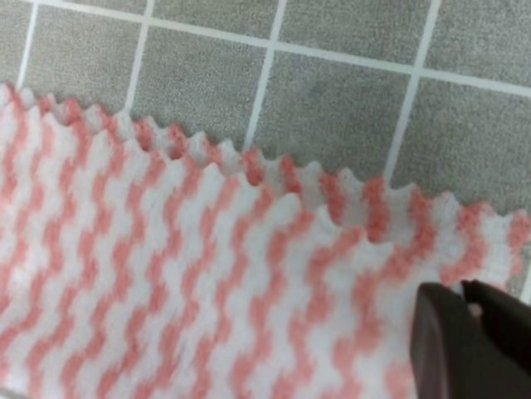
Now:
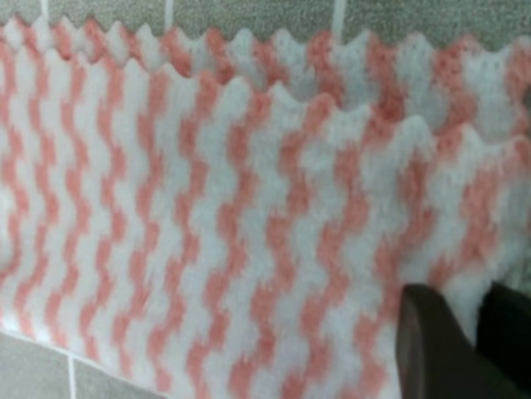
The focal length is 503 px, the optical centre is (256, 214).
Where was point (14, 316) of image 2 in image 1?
[24, 374]
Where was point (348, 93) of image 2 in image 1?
[392, 223]
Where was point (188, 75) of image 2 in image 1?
[257, 184]
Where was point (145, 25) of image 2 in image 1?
[228, 140]
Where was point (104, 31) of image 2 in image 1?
[187, 136]
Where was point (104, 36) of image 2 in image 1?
[187, 140]
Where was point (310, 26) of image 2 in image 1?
[366, 170]
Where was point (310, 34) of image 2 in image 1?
[366, 176]
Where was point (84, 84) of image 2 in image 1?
[158, 174]
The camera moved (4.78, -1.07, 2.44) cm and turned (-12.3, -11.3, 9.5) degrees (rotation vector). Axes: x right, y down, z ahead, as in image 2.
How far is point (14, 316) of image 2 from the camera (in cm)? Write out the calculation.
Same point in image 1: (24, 374)
Lens distortion: small
Without the rotation = (24, 374) rotated by (12.3, 11.3, -9.5) degrees = (161, 279)
Shift in x = 161 - 14 = 147 px
Pixels from centre = 161 - 256 = -95 px
Depth = (focal length × move right - pixels from centre × move ahead) / shift = (503 × 4.78 - (-95) × 2.44) / 147 = (2404.34 - (-231.8)) / 147 = 2636.14 / 147 = 17.9 cm
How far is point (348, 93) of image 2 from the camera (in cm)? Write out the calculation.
Same point in image 1: (392, 223)
Lens distortion: small
Without the rotation = (392, 223) rotated by (12.3, 11.3, -9.5) degrees = (501, 76)
Shift in x = 501 - 348 = 153 px
Pixels from centre = 501 - 256 = 245 px
Depth = (focal length × move right - pixels from centre × move ahead) / shift = (503 × 4.78 - 245 × 2.44) / 153 = (2404.34 - 597.8) / 153 = 1806.54 / 153 = 11.8 cm
